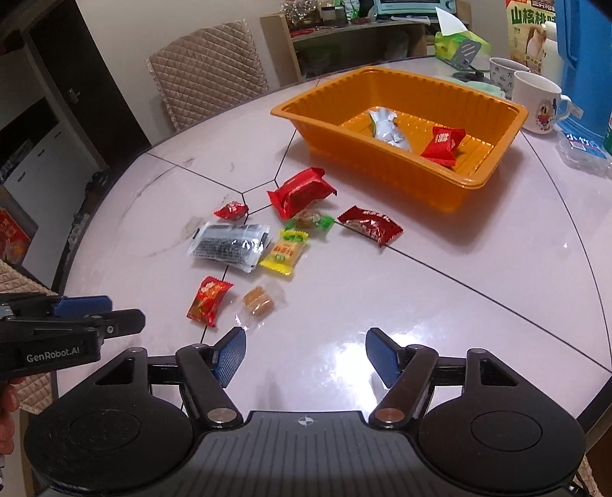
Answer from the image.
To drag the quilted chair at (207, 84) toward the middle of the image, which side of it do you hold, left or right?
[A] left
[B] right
B
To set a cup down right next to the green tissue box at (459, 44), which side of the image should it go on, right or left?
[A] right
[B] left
A
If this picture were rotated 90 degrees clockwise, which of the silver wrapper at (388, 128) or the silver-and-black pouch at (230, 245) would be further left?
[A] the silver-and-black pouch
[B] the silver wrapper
A
